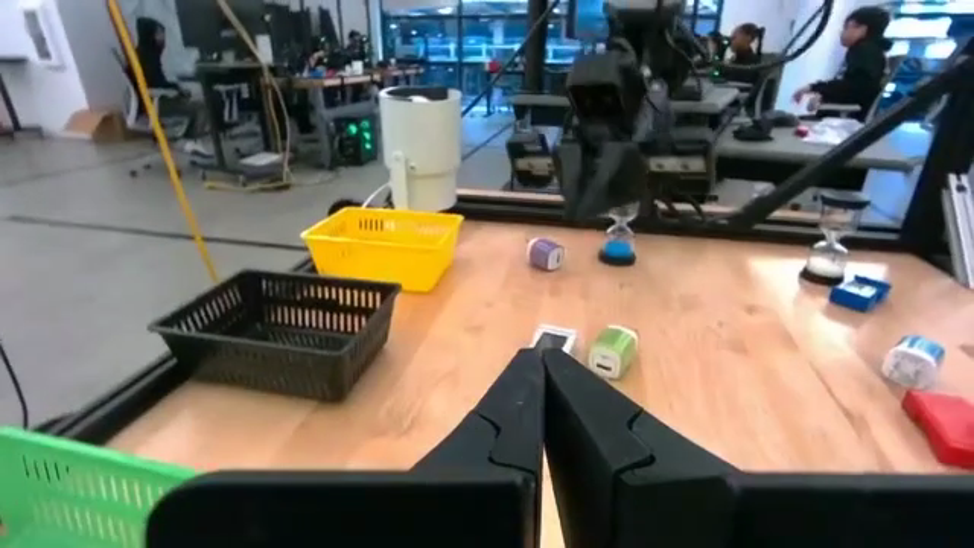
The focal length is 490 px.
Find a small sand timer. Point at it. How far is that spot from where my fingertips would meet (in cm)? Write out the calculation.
Where the fingertips would meet: pixel (536, 365), depth ≈ 11.0 cm
Small sand timer: pixel (843, 204), depth ≈ 52.0 cm
Ahead = object depth − fingertip depth = 52.0 − 11.0 = 41.0 cm
Right of the fingertips ≈ 36.5 cm
Down from the fingertips ≈ -9.9 cm
Distance = √(ahead² + right² + down²) = √(41.0² + 36.5² + (-9.9)²) = 55.8 cm
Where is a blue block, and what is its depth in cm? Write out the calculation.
Location: (860, 294)
Edge pixels: (834, 287), (884, 299)
Size in the image = √((884 − 834)² + (299 − 287)²) = 51 px
Real size ≈ 5.2 cm
Depth = focal length × real size / size in the image = 490 × 5.2 / 51 = 50.0 cm
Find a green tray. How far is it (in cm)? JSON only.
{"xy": [82, 492], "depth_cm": 23.6}
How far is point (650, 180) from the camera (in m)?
0.420
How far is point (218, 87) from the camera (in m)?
3.563
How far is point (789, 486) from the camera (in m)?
0.034
